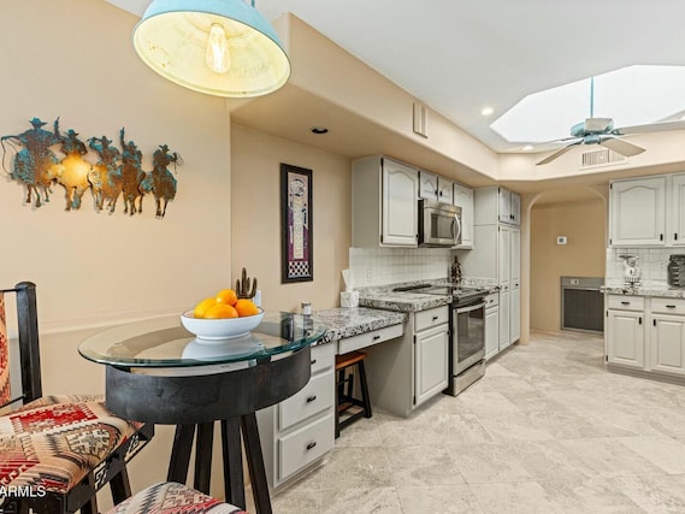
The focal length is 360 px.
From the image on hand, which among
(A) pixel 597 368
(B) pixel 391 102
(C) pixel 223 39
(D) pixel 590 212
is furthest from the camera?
(D) pixel 590 212

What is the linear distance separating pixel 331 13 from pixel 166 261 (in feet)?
4.92

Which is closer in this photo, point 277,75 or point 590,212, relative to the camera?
point 277,75

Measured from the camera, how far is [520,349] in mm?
4943

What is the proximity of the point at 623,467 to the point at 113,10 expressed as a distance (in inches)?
147

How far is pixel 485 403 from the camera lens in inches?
123

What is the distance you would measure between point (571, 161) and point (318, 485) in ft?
13.5

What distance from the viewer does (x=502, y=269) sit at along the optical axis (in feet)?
14.9

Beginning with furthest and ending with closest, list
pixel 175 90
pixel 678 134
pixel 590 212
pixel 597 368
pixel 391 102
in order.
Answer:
pixel 590 212 → pixel 597 368 → pixel 678 134 → pixel 391 102 → pixel 175 90

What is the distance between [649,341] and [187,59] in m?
4.79

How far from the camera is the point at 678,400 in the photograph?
321cm

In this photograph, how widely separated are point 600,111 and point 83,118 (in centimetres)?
392

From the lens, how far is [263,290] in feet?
8.17

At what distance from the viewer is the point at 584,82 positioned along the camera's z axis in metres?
2.90

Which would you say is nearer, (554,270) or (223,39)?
(223,39)

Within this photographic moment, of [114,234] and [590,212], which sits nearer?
[114,234]

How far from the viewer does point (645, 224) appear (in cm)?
395

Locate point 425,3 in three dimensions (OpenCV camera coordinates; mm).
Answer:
(400, -1221, 1714)

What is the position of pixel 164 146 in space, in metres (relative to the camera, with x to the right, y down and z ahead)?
(-0.91, -0.56, 1.83)

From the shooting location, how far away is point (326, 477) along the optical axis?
213 cm

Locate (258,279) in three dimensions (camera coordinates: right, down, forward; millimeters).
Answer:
(-575, 156, 2451)

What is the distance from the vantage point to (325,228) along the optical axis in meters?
2.98

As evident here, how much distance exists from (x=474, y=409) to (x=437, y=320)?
802 mm
